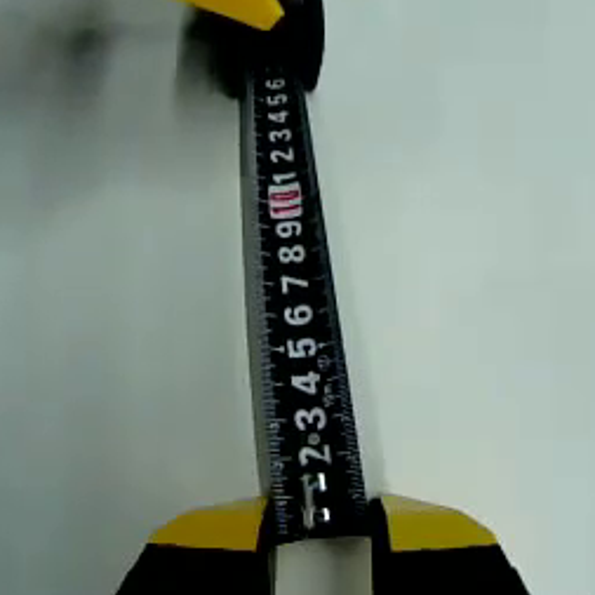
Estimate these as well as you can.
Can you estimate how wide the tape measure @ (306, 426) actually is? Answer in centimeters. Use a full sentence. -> To grasp the tape measure @ (306, 426), the gripper must open about 2.4 cm.
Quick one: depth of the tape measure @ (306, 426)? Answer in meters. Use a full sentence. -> From the viewpoint of this photo, the tape measure @ (306, 426) is 0.123 m away.
